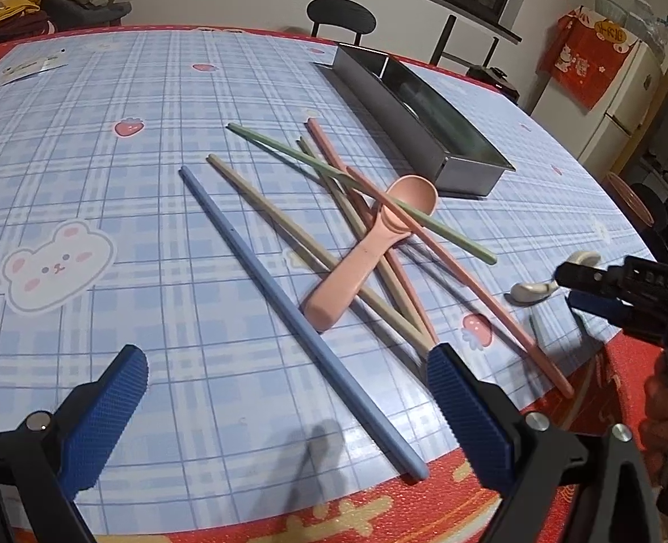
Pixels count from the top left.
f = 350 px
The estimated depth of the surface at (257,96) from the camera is 31 cm.
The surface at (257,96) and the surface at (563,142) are 194 cm apart.
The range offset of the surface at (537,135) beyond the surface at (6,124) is 42 cm.
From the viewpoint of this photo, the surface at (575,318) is 25 cm away.
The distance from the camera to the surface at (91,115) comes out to 22 cm.
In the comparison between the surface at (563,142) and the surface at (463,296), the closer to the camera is the surface at (463,296).
